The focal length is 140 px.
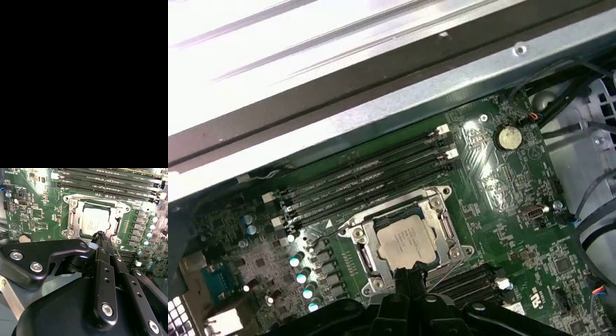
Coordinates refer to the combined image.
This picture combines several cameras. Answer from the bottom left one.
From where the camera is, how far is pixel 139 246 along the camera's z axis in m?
0.242

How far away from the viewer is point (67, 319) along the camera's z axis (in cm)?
6.1

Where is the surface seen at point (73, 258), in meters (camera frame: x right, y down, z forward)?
(-0.009, 0.005, 0.110)

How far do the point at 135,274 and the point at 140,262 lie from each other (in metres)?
0.136

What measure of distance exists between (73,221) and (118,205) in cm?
7.3

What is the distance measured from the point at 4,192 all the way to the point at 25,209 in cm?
3.8

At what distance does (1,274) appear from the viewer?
0.075 meters

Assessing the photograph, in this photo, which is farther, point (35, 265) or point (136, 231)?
point (136, 231)

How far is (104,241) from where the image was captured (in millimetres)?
154

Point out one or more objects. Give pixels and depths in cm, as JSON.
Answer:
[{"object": "motherboard", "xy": [33, 213], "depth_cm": 22.9}]

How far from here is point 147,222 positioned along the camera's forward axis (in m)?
0.220

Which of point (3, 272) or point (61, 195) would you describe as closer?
point (3, 272)

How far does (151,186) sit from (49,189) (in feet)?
0.489

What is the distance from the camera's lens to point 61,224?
0.767 feet

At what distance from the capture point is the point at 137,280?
3.97 inches

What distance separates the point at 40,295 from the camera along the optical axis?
0.075 metres

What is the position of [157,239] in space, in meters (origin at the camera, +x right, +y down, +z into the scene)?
(0.128, -0.022, 0.233)

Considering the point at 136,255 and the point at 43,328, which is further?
the point at 136,255
